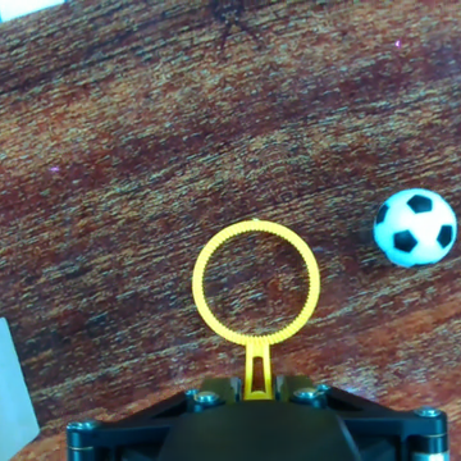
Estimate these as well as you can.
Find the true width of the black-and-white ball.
I'd estimate 3.4 centimeters.

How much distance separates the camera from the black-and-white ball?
23.8 centimeters.

